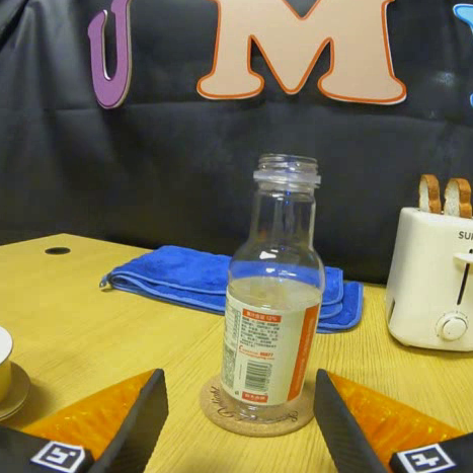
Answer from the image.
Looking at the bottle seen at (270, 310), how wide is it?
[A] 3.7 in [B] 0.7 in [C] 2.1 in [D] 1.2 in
[C]
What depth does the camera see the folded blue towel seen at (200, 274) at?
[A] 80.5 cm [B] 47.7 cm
[B]
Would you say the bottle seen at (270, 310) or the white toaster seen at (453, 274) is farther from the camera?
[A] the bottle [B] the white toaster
[B]
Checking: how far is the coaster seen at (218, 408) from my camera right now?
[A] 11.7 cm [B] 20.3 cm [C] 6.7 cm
[B]
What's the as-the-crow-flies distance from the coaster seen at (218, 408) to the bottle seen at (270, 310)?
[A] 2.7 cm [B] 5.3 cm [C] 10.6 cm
[C]
